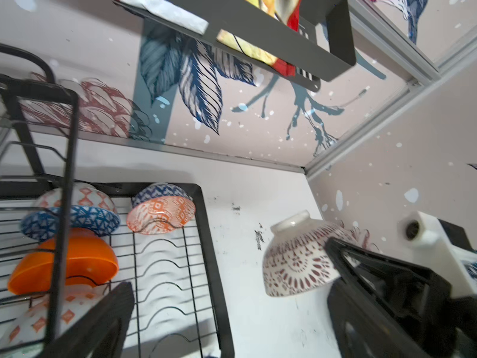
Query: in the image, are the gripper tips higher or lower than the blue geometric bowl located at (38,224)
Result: Lower
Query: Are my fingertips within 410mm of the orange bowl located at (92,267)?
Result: Yes
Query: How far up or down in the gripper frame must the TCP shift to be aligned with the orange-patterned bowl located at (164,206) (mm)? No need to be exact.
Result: 150 down
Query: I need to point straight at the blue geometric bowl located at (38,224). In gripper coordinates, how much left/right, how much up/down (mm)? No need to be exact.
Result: 243 to the left, 82 down
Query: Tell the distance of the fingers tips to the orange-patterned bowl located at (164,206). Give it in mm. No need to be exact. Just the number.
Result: 342
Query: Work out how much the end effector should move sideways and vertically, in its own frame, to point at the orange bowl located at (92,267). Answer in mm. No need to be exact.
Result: 201 to the left, 162 down
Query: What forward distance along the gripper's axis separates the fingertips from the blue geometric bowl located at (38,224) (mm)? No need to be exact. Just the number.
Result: 146
